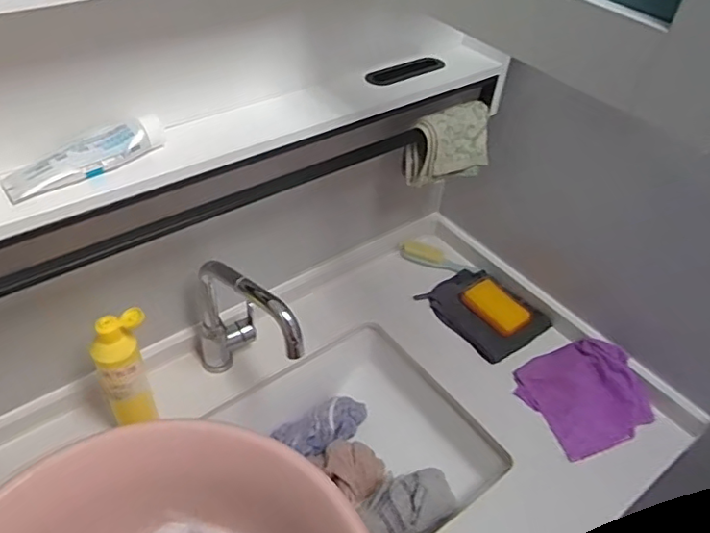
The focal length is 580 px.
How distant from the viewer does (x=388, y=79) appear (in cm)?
79.1

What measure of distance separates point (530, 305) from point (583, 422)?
22.1 cm

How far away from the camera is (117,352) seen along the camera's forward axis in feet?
2.205

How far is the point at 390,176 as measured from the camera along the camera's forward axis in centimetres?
110.6

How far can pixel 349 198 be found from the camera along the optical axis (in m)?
1.070

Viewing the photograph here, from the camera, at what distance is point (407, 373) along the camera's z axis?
0.976 m

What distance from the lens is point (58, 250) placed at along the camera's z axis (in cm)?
68.9

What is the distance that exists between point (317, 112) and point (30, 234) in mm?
387

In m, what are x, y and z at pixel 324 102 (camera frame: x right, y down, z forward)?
(-0.041, -0.218, 0.768)

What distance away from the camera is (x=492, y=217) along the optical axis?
3.344ft

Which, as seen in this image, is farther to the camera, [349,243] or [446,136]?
[349,243]

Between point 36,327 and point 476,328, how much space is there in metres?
0.681

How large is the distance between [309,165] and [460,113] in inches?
9.41

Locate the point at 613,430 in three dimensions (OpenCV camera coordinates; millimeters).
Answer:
(382, 243, 864)

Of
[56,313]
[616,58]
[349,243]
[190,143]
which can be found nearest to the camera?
[616,58]

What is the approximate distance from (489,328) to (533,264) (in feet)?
0.439

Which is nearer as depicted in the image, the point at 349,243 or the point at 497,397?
the point at 497,397

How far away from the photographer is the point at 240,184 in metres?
0.816

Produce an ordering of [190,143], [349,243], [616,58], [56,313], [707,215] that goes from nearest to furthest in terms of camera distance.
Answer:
[616,58]
[707,215]
[190,143]
[56,313]
[349,243]

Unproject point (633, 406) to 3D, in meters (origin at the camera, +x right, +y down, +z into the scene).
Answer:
(0.423, 0.212, 0.887)

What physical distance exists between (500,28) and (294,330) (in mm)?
400

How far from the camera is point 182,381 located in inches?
35.19

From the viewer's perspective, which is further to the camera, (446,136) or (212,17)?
(446,136)
